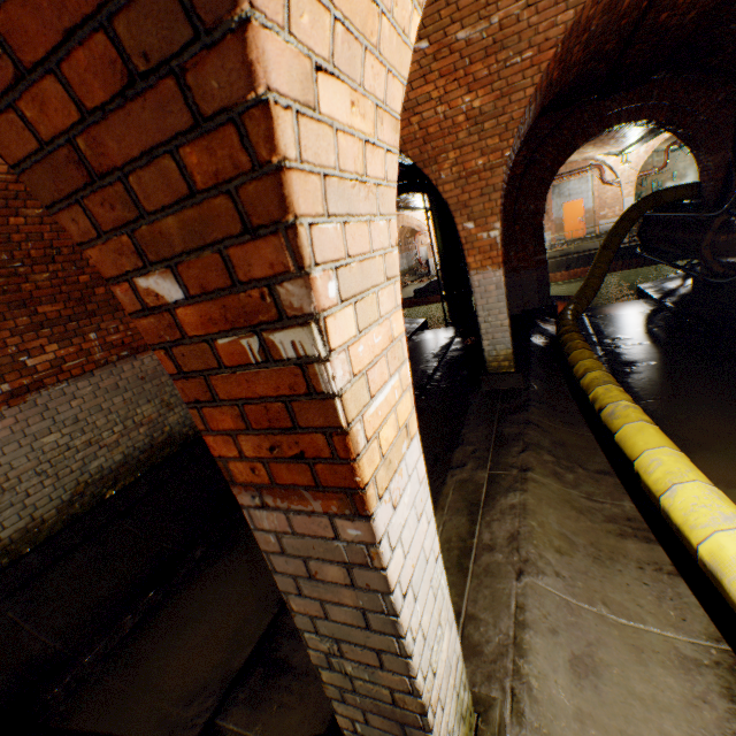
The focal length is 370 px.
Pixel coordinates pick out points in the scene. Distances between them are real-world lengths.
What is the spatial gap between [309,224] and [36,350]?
5.29 m

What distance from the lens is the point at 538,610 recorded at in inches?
97.2

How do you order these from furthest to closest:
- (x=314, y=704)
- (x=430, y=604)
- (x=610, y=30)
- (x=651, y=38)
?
(x=651, y=38) > (x=610, y=30) > (x=314, y=704) > (x=430, y=604)

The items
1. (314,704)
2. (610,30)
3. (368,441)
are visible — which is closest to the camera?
(368,441)

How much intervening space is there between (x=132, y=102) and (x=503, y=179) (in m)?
5.01

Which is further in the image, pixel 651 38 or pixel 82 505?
pixel 651 38

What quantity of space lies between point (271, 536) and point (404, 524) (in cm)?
42

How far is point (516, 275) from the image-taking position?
9.60 meters

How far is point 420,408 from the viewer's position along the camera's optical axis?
21.7 ft

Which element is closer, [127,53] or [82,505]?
[127,53]

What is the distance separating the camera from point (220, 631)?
135 inches

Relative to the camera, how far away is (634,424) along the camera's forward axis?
3.66m

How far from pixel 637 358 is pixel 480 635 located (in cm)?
635

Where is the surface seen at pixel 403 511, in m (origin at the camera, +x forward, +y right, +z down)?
(1.17, 0.11, 0.46)

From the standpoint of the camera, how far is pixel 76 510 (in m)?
4.64

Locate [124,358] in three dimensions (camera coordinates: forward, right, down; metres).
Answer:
(5.31, -3.51, -0.14)

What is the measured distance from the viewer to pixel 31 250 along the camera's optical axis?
13.6 feet

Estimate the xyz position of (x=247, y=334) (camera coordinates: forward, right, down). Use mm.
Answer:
(852, -278, -79)

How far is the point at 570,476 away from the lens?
384cm

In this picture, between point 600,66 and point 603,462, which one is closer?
point 603,462

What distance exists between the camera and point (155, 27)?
1.88 ft

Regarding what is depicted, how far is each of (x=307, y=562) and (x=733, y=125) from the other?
35.3 feet

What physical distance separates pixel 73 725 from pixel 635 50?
9926mm
